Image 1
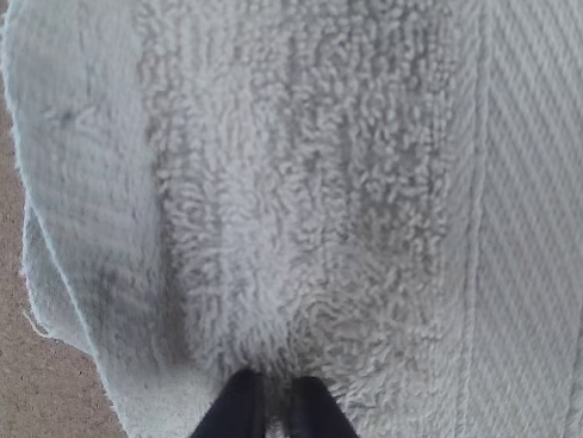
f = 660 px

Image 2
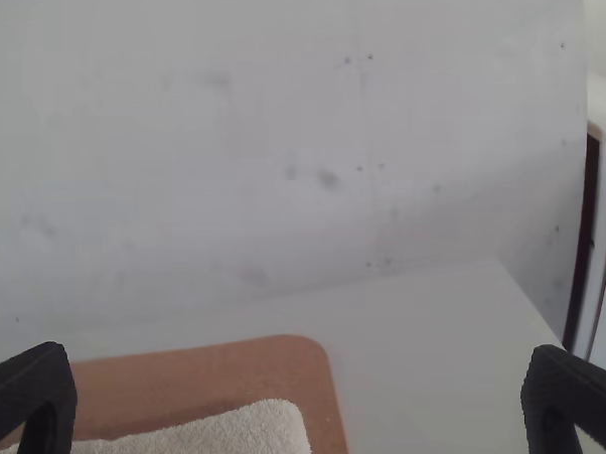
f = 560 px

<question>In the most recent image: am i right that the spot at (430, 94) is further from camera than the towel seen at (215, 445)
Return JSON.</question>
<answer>{"result": true}</answer>
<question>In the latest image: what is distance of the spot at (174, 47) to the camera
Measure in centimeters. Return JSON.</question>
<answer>{"result_cm": 55.2}</answer>
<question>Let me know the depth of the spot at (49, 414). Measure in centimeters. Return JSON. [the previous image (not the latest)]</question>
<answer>{"result_cm": 16.3}</answer>
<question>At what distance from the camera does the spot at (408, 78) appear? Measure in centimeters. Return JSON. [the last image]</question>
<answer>{"result_cm": 60.7}</answer>
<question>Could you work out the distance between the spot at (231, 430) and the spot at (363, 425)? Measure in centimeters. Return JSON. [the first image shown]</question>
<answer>{"result_cm": 4.5}</answer>
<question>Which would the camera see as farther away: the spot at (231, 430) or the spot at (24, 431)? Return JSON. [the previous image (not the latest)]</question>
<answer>{"result": "spot at (24, 431)"}</answer>
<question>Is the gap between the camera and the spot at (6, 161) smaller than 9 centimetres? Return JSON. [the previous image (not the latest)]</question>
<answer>{"result": false}</answer>
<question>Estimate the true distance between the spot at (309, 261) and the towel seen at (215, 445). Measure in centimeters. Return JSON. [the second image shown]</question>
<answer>{"result_cm": 37.5}</answer>
